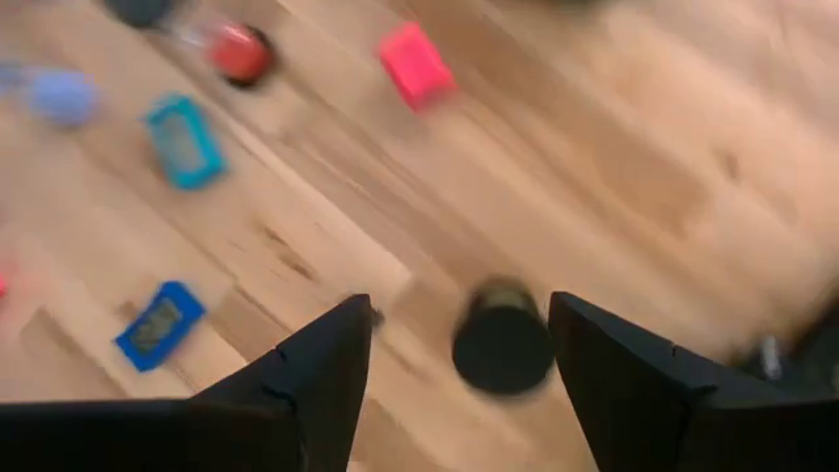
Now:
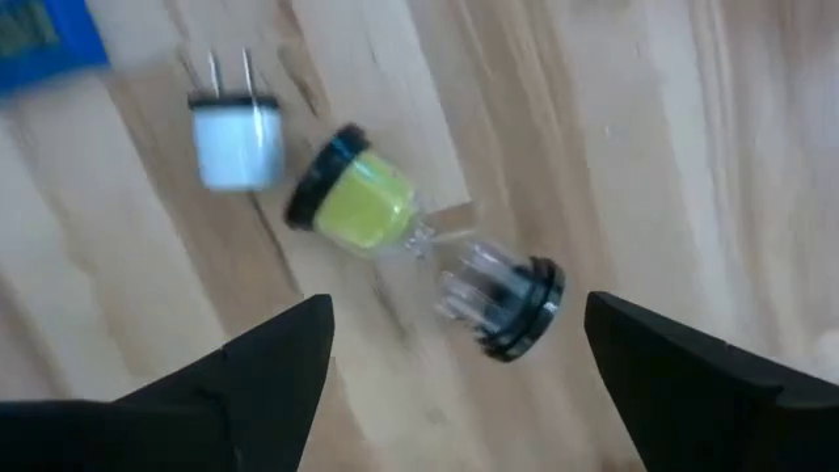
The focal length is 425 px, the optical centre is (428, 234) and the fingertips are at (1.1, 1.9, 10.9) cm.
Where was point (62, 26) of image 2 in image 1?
[180, 306]
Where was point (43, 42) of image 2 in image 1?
[176, 320]
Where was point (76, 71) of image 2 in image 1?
[194, 324]
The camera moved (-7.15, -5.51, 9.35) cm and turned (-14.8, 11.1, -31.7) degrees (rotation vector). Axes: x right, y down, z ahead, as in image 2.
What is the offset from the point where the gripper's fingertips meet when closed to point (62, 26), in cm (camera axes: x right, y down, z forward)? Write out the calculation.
Same point in image 1: (180, 306)
Lens distortion: small
Without the rotation = (180, 306) rotated by (14.8, -11.1, 31.7) degrees = (77, 10)
Disparity in y = 10 - 26 = -16 px
Pixels from centre = 10 - 234 = -224 px
Depth = (focal length · move down - pixels from centre · move ahead) / disparity = (425 · (-5.51) - (-224) · 9.35) / (-16) = (-2341.75 - (-2094.4)) / (-16) = -247.35 / (-16) = 15.5 cm
Right of the camera ≈ -13.6 cm
Down from the camera ≈ -7.7 cm
Offset = (right, down, depth) - fingertips = (-13.6, -7.7, 15.5) - (1.1, 1.9, 10.9) = (-14.7, -9.6, 4.6) cm
Would the fingertips close on that exact spot? no
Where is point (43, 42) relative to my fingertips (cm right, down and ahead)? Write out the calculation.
Same point in image 1: (176, 320)
Lens distortion: small, but the point shifts too little to triangulate reliably
Depth ≈ 16.2 cm
Right of the camera ≈ -14.9 cm
Down from the camera ≈ -7.4 cm
Offset = (right, down, depth) - fingertips = (-14.9, -7.4, 16.2) - (1.1, 1.9, 10.9) = (-16.0, -9.3, 5.3) cm
Would the fingertips close on that exact spot? no
